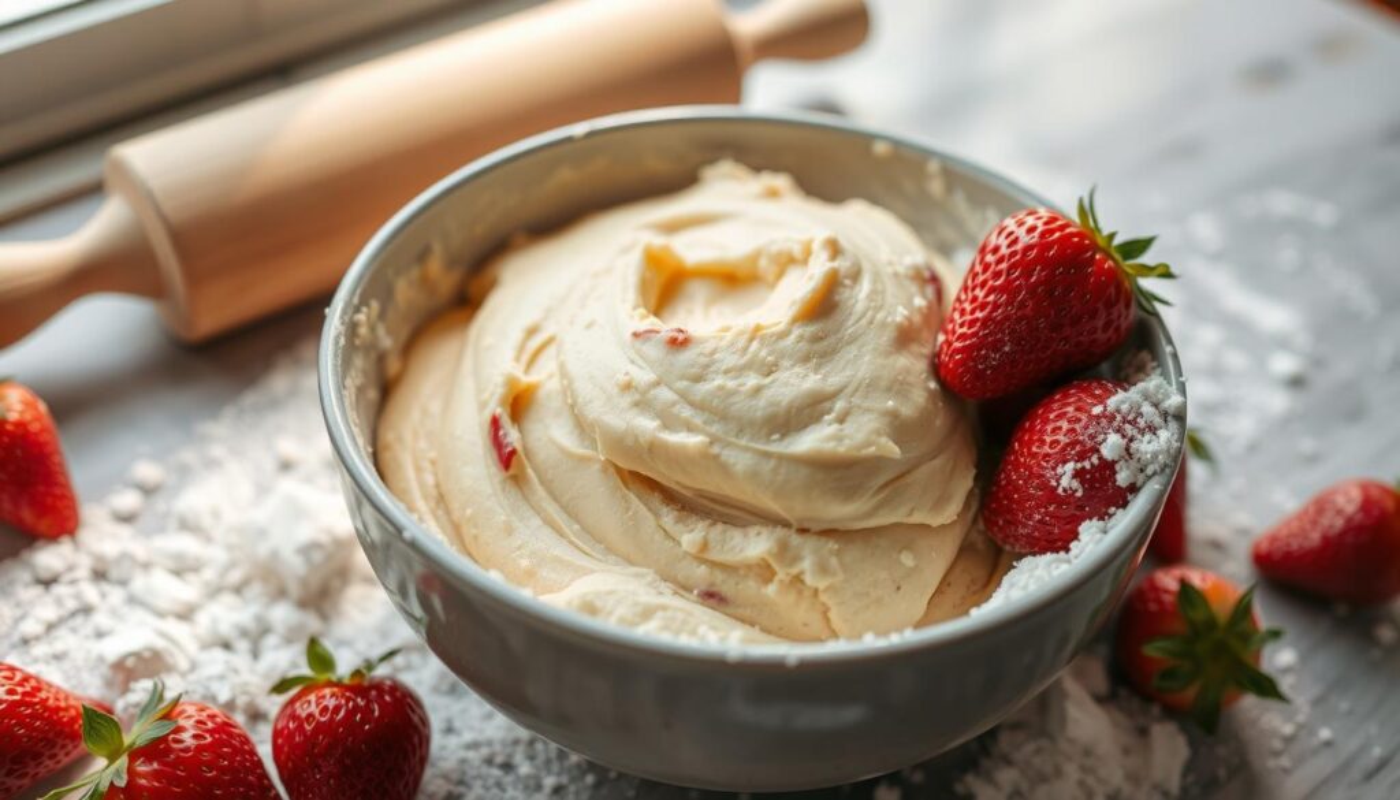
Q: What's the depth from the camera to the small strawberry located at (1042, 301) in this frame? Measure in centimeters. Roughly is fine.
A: 38cm.
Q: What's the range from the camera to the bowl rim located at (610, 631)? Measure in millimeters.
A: 339mm.
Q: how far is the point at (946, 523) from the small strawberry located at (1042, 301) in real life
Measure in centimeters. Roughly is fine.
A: 5cm.
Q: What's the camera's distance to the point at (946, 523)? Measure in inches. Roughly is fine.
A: 15in.
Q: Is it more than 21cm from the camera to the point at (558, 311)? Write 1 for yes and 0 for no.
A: 1
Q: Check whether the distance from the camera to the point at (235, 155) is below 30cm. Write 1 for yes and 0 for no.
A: 0
